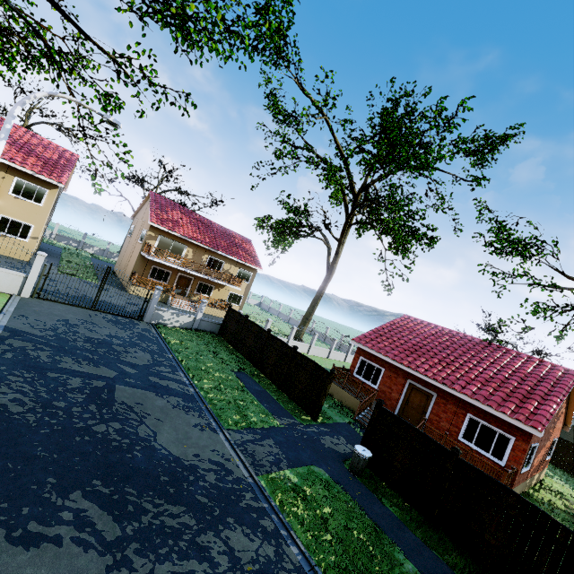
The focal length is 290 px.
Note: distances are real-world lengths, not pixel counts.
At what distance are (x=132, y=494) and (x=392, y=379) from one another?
15392 mm

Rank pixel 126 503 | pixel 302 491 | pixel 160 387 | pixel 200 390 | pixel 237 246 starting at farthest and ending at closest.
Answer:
pixel 237 246
pixel 200 390
pixel 160 387
pixel 302 491
pixel 126 503

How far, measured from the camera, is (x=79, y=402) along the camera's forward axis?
28.7 ft

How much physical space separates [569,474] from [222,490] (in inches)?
1160

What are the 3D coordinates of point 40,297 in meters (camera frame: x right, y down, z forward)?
(-13.69, 0.57, 15.96)

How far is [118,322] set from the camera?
17.1m

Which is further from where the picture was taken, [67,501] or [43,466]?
[43,466]

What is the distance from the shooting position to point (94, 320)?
1586 centimetres

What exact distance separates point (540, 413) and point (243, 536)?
13.9m

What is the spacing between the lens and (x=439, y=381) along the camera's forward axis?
15.5 metres

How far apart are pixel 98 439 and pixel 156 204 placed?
26.9 meters

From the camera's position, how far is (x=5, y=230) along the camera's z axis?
855 inches

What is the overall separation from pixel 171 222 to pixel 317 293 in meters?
18.4

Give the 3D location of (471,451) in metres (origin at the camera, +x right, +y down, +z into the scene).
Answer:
(8.06, 7.20, 12.55)

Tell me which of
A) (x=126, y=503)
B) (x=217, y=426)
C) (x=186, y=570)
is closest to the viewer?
(x=186, y=570)

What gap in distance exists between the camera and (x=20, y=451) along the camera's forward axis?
6387 mm

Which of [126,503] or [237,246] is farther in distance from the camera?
[237,246]

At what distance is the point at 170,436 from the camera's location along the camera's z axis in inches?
349

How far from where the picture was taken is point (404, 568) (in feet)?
23.8

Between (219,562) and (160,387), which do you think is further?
(160,387)

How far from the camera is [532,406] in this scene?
1334 centimetres

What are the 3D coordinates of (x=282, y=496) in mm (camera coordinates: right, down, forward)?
(-140, 5946, 8148)

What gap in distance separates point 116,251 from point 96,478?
193 feet
